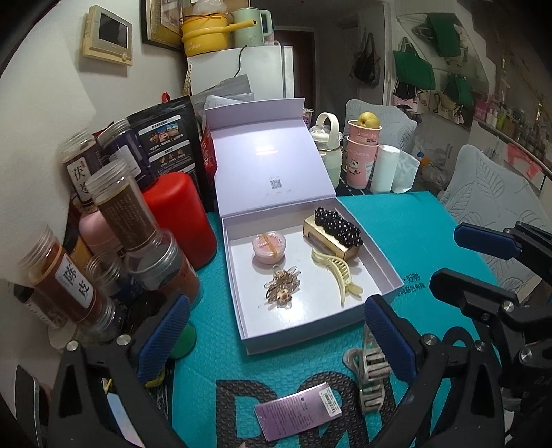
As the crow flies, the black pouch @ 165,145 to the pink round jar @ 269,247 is 26.3 cm.
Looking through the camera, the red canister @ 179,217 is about 28.3 cm away.
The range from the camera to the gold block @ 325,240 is 34.4 cm.
